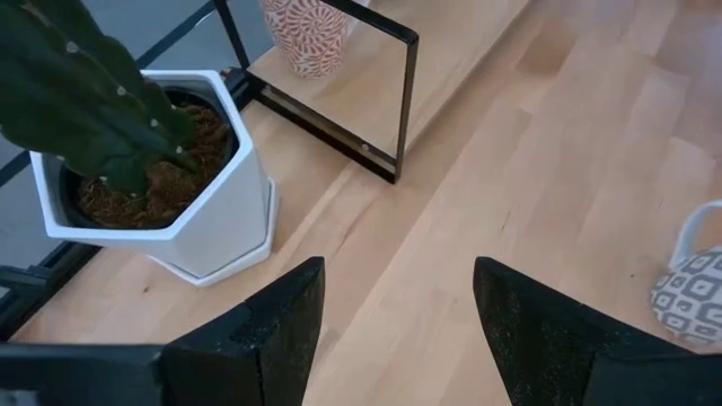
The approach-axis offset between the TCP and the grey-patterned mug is 14 centimeters.
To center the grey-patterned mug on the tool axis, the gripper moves 24 centimeters to the right and 10 centimeters down.
